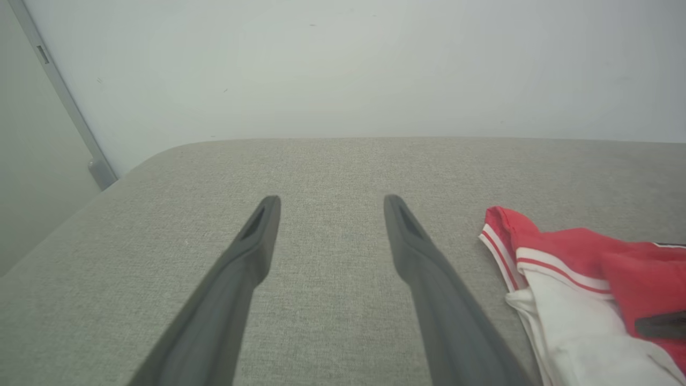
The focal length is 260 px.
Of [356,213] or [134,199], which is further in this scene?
[134,199]

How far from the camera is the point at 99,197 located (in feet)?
1.131

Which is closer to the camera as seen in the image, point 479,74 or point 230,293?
point 230,293

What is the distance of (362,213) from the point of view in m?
0.272

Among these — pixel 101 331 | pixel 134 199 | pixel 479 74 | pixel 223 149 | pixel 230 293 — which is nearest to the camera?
pixel 230 293

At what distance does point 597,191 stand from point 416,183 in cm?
20.4

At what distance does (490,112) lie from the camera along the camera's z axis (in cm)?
58.1

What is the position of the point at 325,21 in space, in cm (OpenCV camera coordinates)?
(-3.6, -31.2, 50.1)

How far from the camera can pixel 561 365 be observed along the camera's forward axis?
140 mm

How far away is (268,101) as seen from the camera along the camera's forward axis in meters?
0.596

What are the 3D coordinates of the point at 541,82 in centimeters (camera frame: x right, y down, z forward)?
(41.6, -21.1, 54.0)

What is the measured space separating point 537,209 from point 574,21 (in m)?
0.460

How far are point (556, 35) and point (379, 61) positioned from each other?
345 millimetres

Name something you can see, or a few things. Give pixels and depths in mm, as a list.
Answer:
- garment [568,257]: 195 mm

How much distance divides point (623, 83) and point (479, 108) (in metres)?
0.303

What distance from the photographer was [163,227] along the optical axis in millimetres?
269

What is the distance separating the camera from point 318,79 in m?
0.562

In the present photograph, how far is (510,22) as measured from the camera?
1.586ft
